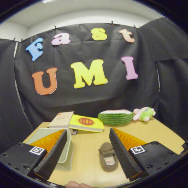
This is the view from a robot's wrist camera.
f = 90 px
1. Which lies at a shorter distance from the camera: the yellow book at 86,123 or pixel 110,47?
The yellow book at 86,123
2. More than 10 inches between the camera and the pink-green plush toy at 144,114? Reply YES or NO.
YES
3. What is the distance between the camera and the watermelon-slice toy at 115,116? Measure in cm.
About 60.9 centimeters
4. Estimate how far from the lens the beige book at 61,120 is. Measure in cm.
About 62.3 centimeters
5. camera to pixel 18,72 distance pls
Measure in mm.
About 786 millimeters
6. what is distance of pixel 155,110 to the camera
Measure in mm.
About 918 millimeters
